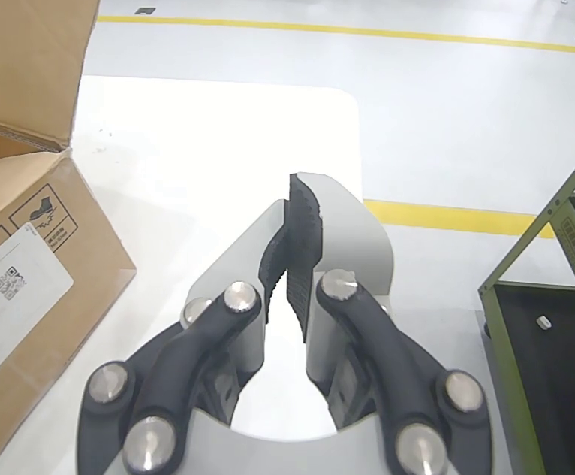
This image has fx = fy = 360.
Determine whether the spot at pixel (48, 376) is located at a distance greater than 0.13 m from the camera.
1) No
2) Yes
2)

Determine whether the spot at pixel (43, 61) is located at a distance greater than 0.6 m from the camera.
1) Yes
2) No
2)

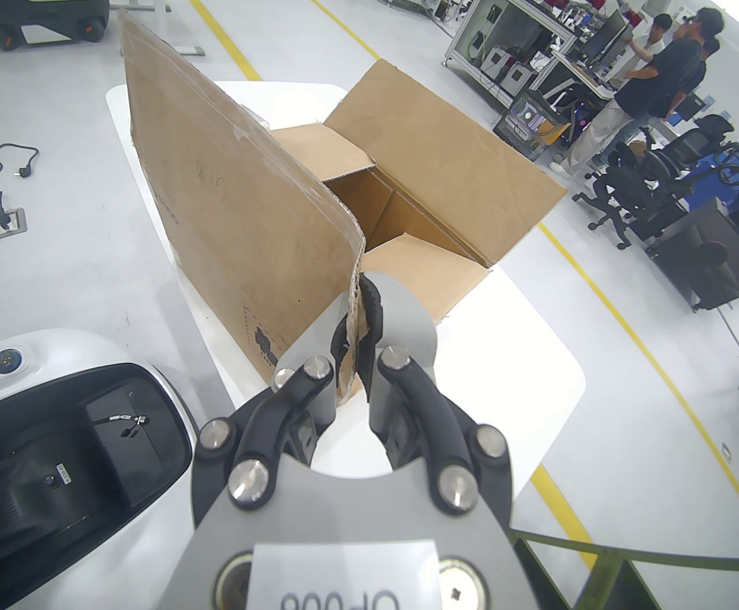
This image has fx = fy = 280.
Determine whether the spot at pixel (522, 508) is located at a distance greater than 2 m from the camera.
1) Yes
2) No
2)

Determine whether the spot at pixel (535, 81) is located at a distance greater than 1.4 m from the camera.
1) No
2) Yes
2)

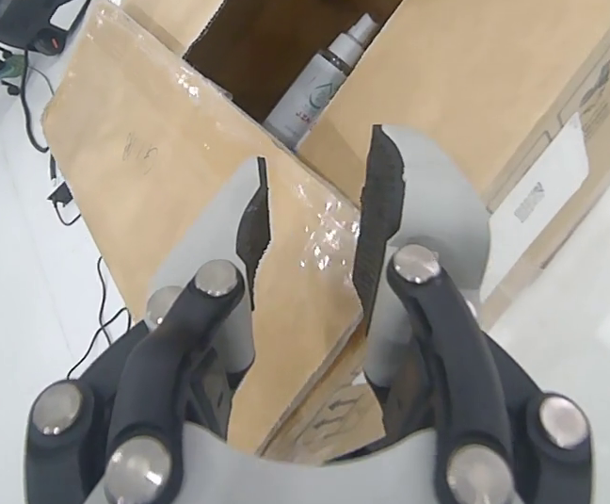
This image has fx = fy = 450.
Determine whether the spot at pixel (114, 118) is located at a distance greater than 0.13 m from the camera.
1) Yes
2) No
1)

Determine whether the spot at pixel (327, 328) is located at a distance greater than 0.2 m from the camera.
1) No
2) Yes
1)

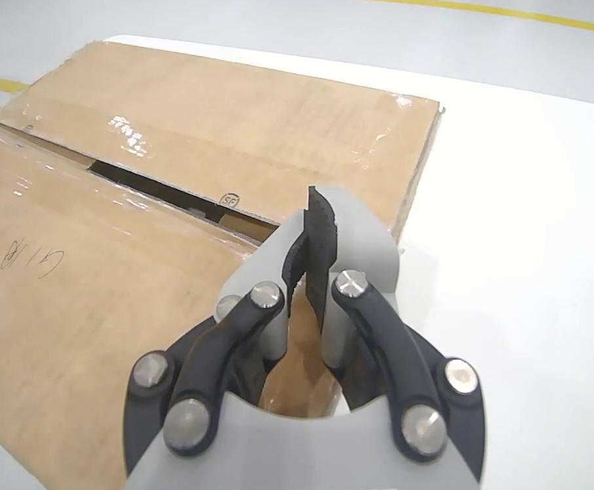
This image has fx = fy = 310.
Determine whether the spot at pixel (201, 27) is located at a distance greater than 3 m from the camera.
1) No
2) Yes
1)

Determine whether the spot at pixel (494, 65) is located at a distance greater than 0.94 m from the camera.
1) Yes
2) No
1)

